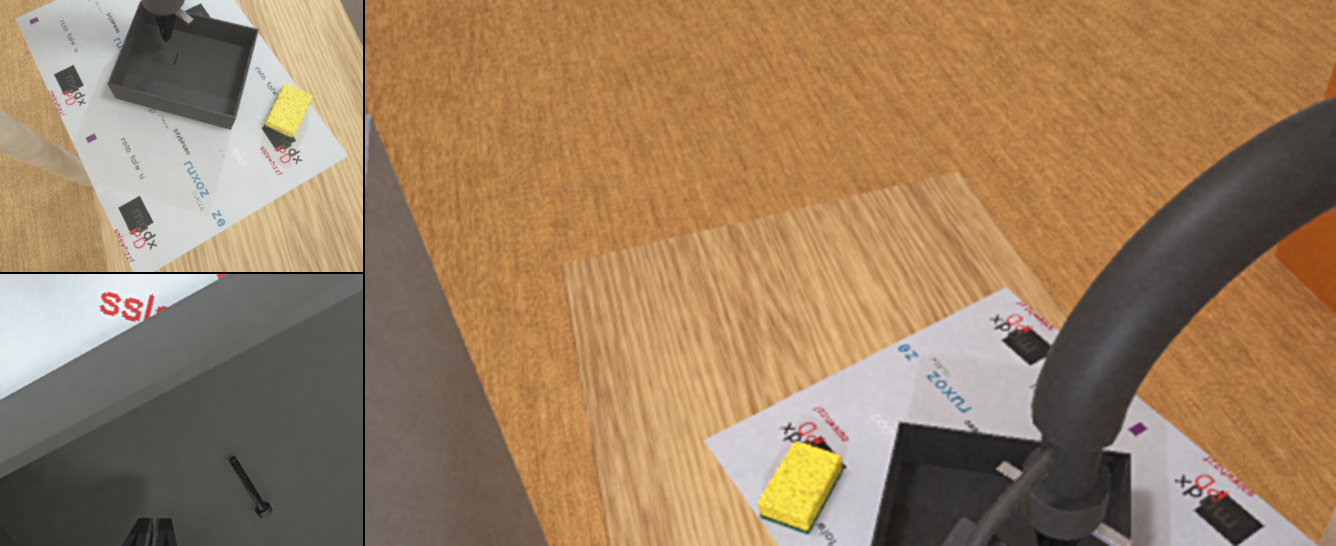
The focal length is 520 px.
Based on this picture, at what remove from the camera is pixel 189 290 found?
0.157 meters

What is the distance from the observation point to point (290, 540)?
19.3cm

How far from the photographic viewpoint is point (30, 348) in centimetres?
16.8

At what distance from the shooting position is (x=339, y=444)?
6.88 inches

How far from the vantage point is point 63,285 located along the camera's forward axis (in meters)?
0.159

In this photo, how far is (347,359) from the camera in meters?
0.161
